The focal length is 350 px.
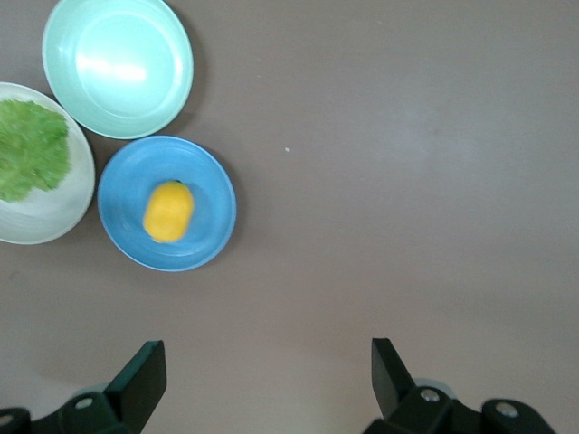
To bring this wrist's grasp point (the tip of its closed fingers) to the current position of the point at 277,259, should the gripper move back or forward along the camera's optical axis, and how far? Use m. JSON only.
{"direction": "forward", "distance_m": 0.374}

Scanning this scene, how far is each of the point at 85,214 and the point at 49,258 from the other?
0.317 feet

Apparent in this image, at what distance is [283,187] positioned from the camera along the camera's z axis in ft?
1.685

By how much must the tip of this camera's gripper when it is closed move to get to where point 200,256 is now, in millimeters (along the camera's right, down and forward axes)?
(-124, -4, 352)

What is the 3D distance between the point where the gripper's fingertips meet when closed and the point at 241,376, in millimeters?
471

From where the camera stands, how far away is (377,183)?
51.0 cm

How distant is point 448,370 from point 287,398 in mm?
271

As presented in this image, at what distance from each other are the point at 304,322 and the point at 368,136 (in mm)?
303

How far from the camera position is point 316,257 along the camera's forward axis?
21.07 inches

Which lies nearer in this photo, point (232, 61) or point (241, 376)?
point (232, 61)

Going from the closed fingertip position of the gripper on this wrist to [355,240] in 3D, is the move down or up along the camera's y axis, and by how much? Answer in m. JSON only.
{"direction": "up", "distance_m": 0.027}

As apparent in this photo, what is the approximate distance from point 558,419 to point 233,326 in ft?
1.866

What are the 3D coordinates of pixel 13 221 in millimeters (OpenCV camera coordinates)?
(-416, 4, 517)

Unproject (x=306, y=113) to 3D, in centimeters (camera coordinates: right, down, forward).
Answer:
(2.0, -14.7, 49.1)

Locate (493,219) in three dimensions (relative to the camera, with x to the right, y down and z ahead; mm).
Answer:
(300, 1, 518)

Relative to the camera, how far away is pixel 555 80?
1.560ft

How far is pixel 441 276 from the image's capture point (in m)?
0.538

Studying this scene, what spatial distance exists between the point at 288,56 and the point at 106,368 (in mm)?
574

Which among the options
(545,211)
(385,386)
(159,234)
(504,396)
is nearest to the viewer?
(385,386)

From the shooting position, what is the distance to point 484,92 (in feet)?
1.577

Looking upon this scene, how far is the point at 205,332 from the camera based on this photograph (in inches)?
22.24

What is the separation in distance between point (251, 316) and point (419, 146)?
36.4cm

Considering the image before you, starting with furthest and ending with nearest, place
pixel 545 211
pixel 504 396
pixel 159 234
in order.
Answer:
1. pixel 504 396
2. pixel 545 211
3. pixel 159 234

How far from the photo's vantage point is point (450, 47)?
0.469 meters

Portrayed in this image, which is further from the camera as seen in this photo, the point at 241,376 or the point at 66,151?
the point at 241,376

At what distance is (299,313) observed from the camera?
55.5cm
